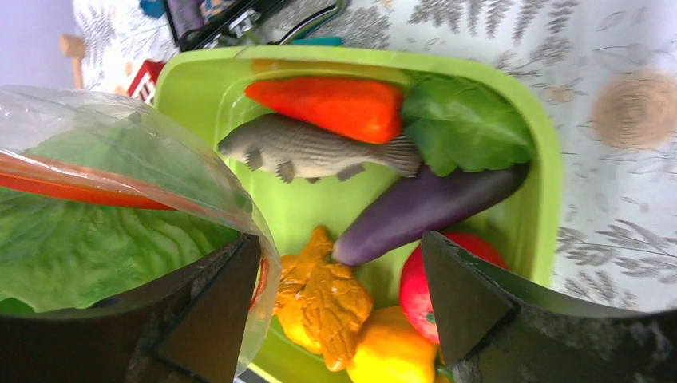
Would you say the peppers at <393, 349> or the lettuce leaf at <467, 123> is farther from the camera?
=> The more distant is the peppers.
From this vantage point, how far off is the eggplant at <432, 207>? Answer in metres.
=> Its depth is about 0.23 metres.
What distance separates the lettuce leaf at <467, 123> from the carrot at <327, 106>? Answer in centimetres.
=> 10 centimetres or so.
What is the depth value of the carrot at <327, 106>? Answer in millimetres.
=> 262 millimetres from the camera.
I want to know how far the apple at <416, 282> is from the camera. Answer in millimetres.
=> It's roughly 227 millimetres from the lens.
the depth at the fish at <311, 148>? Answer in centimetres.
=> About 30 centimetres from the camera.
